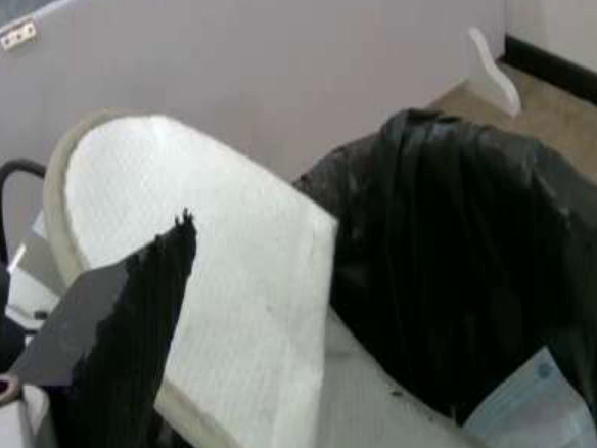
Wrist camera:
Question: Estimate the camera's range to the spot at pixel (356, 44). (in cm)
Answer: 95.5 cm

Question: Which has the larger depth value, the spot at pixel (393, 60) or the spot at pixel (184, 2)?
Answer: the spot at pixel (393, 60)

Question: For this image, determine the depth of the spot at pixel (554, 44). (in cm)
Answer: 100.4 cm

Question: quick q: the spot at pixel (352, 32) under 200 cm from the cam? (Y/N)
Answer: Y

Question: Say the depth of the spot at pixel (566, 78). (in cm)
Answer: 99.3 cm

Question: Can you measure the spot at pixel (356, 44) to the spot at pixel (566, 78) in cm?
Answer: 44.4 cm

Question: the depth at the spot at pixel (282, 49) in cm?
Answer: 89.6 cm

